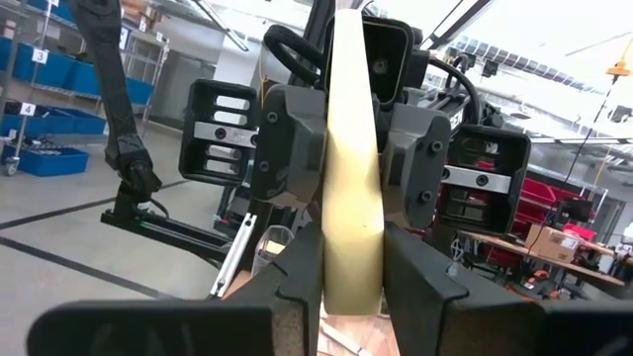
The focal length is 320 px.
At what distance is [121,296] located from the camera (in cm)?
172.4

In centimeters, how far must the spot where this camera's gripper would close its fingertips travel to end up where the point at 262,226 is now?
48.2

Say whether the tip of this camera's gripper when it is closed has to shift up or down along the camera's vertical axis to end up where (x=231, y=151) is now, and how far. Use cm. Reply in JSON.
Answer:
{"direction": "up", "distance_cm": 3.5}

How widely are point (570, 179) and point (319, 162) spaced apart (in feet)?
16.276

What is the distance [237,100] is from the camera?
0.612 feet

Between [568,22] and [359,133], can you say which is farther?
[568,22]

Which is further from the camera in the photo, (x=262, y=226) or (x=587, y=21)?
(x=587, y=21)

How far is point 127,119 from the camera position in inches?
24.02

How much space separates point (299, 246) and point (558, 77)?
4932mm

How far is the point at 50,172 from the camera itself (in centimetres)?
302.2

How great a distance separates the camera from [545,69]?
3.830 meters

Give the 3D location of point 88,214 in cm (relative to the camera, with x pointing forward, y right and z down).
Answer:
(256.0, -186.6, 28.1)

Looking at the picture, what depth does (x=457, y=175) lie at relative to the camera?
17.5 cm

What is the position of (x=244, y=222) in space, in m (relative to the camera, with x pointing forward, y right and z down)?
(0.566, -0.131, 0.077)

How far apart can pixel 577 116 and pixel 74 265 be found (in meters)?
5.316

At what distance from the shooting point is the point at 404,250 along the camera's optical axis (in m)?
0.081

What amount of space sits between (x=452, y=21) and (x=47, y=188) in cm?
404.5

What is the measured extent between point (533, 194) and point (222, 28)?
4.636 m

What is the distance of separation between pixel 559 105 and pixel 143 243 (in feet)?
15.900

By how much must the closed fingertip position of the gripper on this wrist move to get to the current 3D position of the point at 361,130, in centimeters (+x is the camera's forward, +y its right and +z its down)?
(0.3, 0.4, -3.6)

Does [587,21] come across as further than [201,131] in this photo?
Yes

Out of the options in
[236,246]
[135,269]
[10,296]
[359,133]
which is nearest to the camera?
[359,133]

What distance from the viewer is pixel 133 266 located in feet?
6.642

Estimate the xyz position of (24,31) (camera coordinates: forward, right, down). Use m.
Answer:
(2.635, -2.453, -1.233)

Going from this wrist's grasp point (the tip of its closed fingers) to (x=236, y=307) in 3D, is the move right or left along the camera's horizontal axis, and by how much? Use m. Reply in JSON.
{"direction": "left", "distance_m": 0.019}

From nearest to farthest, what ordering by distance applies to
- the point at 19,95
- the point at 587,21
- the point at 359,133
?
the point at 359,133 < the point at 19,95 < the point at 587,21

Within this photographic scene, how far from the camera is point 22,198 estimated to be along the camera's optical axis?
97.54 inches
